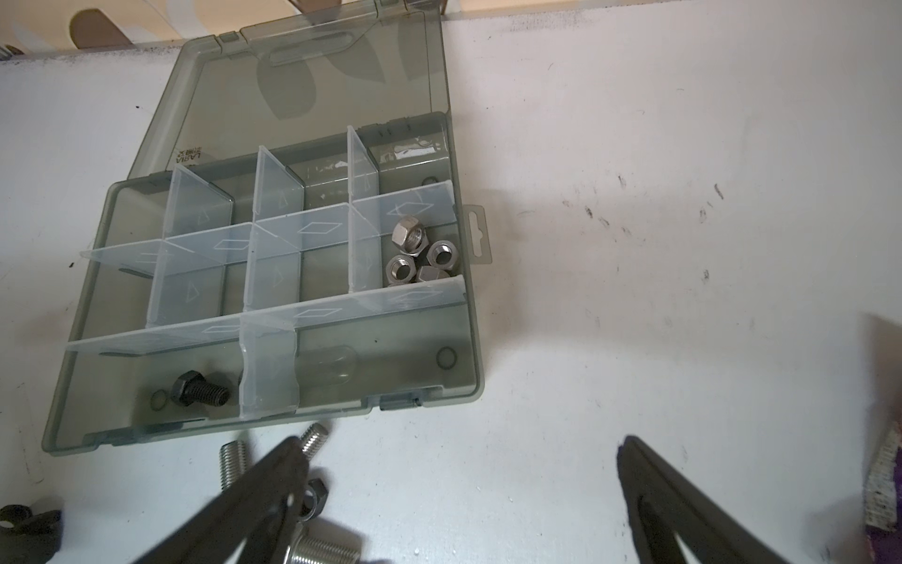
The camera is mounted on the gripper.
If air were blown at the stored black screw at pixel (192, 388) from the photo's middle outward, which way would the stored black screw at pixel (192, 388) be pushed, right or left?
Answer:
left
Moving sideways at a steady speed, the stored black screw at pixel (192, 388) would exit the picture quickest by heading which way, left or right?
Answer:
left
